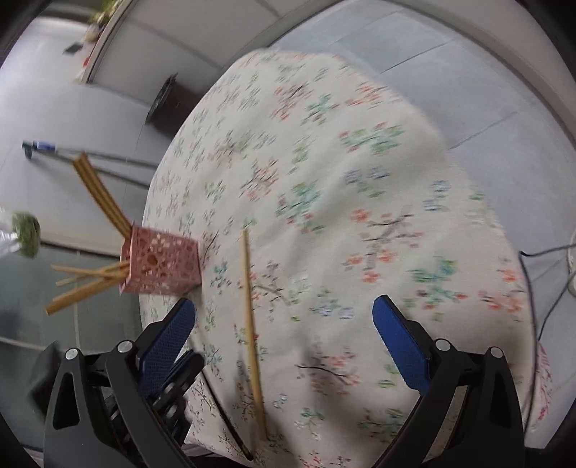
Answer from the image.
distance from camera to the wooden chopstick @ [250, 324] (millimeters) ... 209
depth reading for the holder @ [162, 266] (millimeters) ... 244
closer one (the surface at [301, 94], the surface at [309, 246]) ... surface at [309, 246]
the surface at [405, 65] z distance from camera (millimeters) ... 406
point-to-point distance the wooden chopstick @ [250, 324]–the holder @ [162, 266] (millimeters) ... 132
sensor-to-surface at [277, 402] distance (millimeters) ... 174
